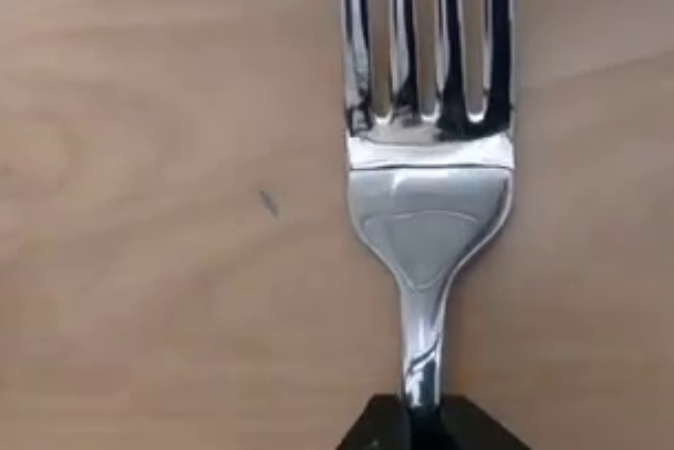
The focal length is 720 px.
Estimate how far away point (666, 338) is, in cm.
10.1
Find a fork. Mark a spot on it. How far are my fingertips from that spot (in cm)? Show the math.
Where the fingertips would meet: pixel (413, 439), depth: about 11.0 cm
Fork: pixel (426, 151), depth: about 10.3 cm
Forward = object depth - fingertip depth = 10.3 - 11.0 = -0.7 cm
Right of the fingertips: about 0.1 cm
Down from the fingertips: about -4.2 cm
Total distance = sqrt(forward^2 + right^2 + down^2) = sqrt((-0.7)^2 + 0.1^2 + (-4.2)^2) = 4.3 cm
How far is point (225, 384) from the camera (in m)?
0.11
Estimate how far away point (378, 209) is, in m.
0.10
